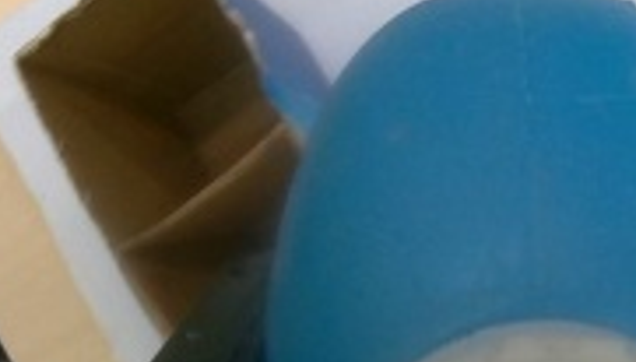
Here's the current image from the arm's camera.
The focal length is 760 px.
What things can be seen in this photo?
There is a brown-lined cardboard box with a divider, a large smooth rounded blue object with a pale patch at its lower edge, and a dark shape between them.
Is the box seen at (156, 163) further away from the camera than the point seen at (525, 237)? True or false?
true
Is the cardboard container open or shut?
It is open, so its inside can be seen.
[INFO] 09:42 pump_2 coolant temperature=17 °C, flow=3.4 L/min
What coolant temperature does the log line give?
17 °C
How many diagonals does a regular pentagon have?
A regular pentagon has five diagonals.
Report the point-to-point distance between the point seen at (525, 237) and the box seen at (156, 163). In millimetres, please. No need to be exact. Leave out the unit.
386
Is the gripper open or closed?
Can't tell from this photo
